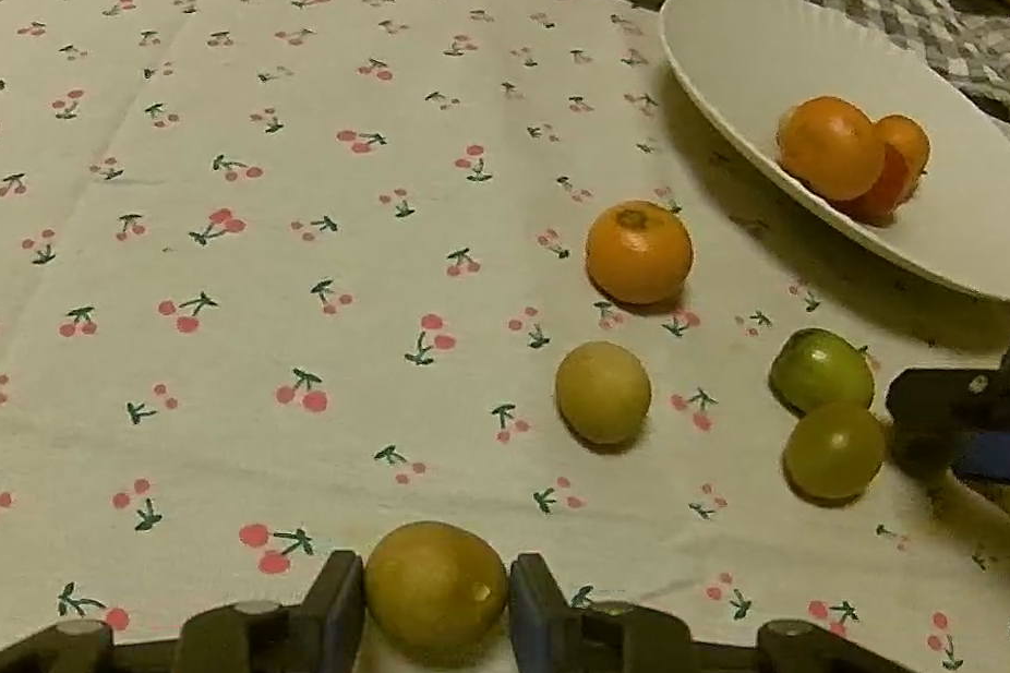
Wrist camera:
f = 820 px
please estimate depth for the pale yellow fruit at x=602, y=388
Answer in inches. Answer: 8.3 inches
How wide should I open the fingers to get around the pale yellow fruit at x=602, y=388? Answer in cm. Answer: 2.6 centimeters
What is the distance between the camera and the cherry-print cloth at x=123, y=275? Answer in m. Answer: 0.229 meters
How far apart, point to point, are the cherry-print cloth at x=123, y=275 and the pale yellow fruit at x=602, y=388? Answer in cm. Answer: 14.2 centimeters
